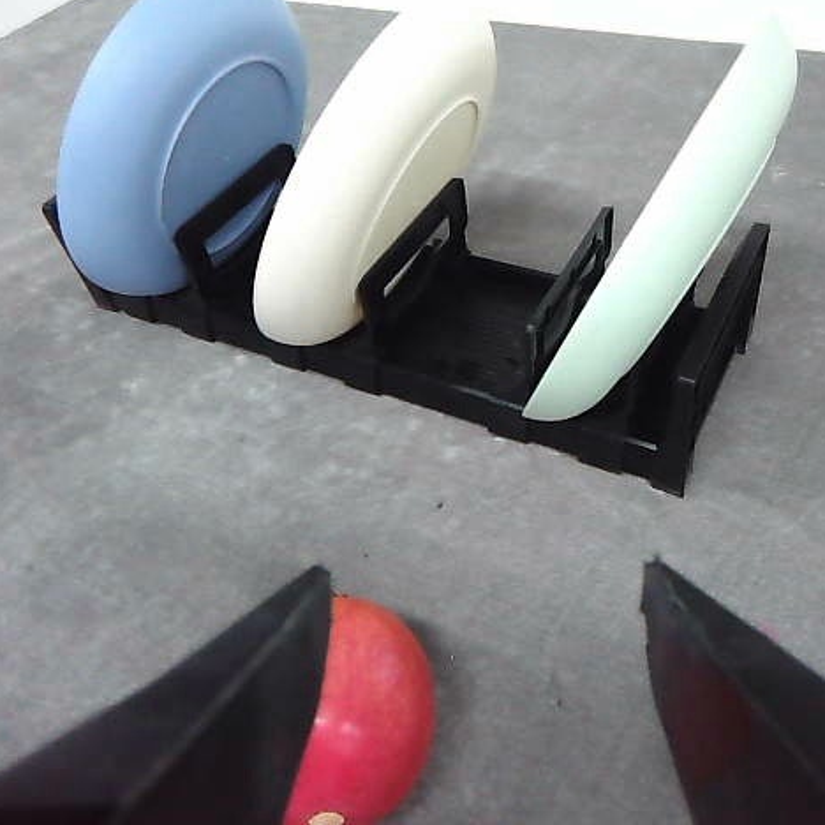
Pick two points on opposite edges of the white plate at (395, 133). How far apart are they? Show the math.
True span ≈ 17.1 cm
Edge pixels: (262, 330), (477, 18)
Span in pixels = √((477 − 262)² + (330 − 18)²) = 379 px
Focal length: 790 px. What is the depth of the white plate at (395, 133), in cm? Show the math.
Depth = focal length × true span / span in pixels = 790 × 17.1 / 379 = 35.6 cm
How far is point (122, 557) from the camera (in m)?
0.39
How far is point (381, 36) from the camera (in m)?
0.32
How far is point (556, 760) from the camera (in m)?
0.31
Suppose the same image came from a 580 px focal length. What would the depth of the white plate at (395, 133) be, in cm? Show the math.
Depth = focal length × true span / span in pixels = 580 × 17.1 / 379 = 26.2 cm
